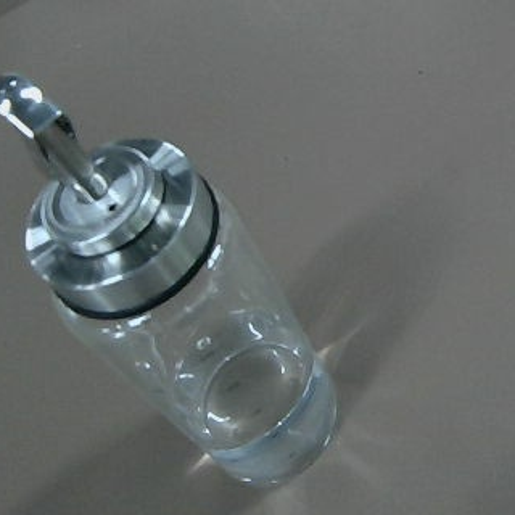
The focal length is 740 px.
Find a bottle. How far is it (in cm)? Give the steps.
Position in the image: (153, 271)
Edge pixels: (65, 323), (240, 222)
Span in the image = √((240 - 65)² + (323 - 222)²) = 202 px
Physical span ≈ 5.8 cm
Distance from the camera = focal length × physical span / span in the image = 740 × 5.8 / 202 = 21.2 cm
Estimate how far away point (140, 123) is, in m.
0.463
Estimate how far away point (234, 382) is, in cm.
25.0
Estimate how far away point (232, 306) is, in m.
0.230
